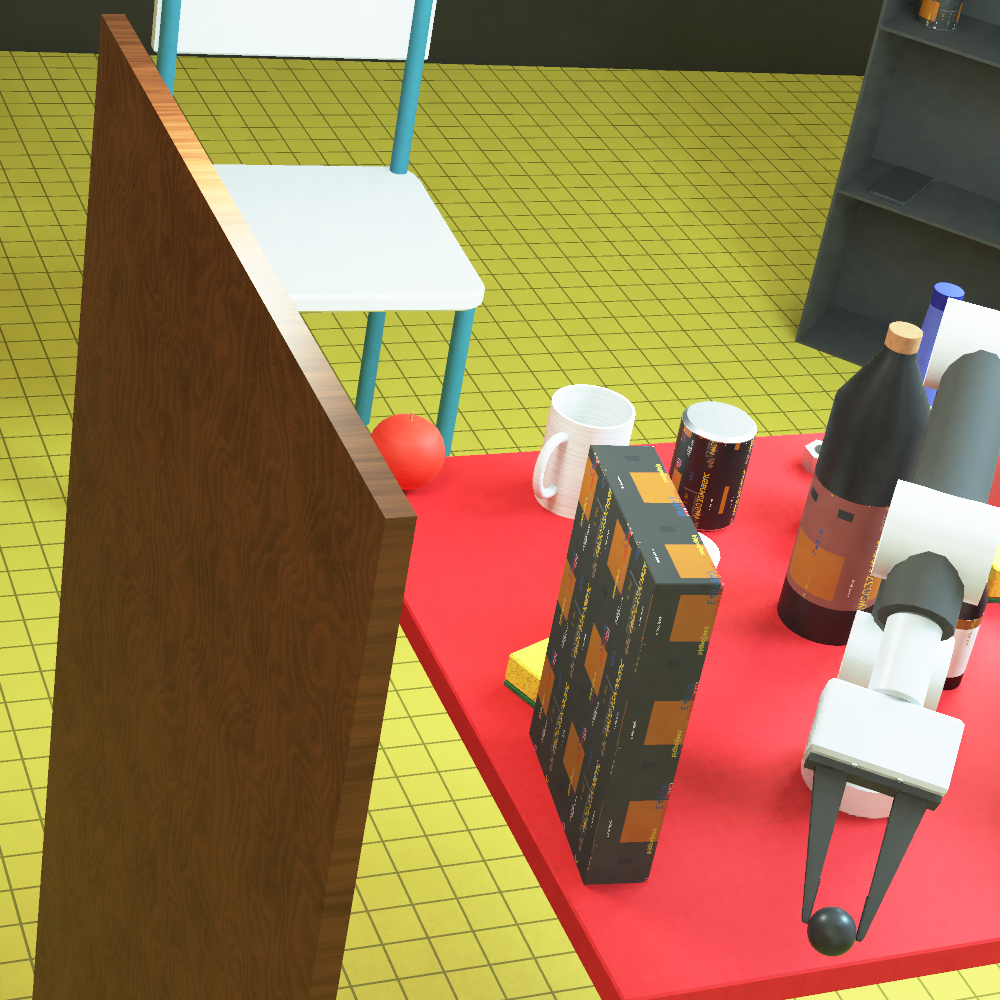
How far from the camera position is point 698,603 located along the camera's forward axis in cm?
166.0

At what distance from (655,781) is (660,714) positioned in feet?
0.217

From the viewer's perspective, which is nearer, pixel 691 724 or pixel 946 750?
pixel 946 750

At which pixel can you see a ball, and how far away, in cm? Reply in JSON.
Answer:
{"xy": [831, 931], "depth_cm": 158.7}

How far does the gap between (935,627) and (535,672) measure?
0.402 meters

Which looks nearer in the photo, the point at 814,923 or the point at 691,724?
the point at 814,923

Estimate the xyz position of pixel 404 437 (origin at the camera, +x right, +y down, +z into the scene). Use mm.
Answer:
(-91, -60, 2193)

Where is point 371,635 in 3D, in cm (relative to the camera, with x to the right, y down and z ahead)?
(-7.8, 8.2, 139.4)

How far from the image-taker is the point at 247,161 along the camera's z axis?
4604mm

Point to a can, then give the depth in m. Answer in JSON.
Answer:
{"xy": [712, 462], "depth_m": 2.210}

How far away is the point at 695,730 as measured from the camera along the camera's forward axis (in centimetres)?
198.6

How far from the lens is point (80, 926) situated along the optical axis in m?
2.258

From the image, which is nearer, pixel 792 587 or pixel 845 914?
pixel 845 914

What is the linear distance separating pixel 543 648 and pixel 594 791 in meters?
0.245

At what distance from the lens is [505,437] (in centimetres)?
386.0

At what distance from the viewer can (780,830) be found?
6.202 feet

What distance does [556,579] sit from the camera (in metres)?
2.147

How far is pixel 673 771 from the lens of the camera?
1748mm

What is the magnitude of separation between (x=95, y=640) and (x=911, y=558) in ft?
2.595
